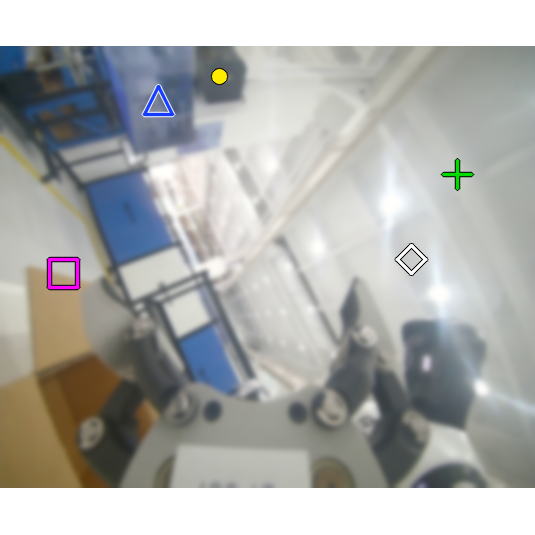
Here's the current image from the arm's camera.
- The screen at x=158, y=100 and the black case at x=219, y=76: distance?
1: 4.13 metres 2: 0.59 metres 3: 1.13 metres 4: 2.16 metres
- 3
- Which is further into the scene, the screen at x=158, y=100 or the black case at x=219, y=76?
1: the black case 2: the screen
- 1
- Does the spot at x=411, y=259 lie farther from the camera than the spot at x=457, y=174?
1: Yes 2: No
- 1
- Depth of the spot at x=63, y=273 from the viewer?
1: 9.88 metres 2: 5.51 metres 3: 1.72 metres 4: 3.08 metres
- 3
